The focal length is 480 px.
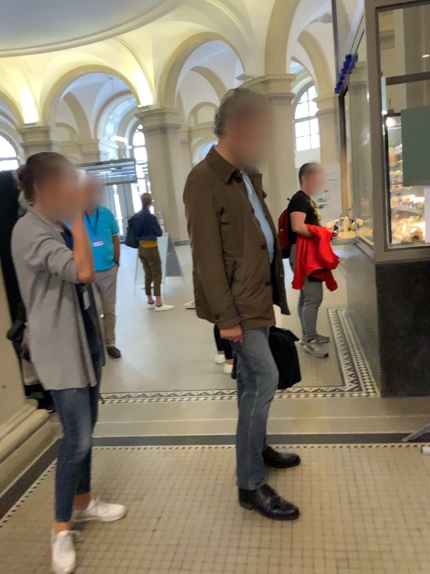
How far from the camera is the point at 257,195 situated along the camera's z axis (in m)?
2.29

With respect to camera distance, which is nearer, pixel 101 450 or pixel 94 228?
pixel 94 228

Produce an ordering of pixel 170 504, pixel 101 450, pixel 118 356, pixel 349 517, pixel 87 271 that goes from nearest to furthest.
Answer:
1. pixel 87 271
2. pixel 349 517
3. pixel 170 504
4. pixel 101 450
5. pixel 118 356

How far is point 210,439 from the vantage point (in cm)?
290

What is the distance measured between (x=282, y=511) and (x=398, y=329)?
154cm

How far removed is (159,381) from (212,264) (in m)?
2.14

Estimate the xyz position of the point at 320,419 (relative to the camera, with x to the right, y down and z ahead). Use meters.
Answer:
(0.67, 0.85, 3.04)

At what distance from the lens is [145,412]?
134 inches

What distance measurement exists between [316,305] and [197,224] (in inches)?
96.0

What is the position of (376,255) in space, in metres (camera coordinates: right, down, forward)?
(1.05, -0.19, 3.10)

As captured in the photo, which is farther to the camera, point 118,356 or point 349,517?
point 118,356

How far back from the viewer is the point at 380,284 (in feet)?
10.4

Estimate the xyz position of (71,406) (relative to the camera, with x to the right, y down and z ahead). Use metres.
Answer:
(-0.60, 0.50, 1.99)

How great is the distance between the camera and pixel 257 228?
7.23ft

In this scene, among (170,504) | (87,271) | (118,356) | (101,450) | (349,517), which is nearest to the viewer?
(87,271)

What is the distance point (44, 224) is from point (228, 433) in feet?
5.82

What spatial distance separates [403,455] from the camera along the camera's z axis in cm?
258

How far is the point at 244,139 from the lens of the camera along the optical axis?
2146 millimetres

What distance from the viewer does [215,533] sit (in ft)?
6.94

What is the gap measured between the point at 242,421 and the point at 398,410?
4.46 ft

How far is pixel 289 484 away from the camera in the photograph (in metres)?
2.41

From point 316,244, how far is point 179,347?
5.71ft

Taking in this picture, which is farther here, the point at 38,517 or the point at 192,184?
the point at 38,517
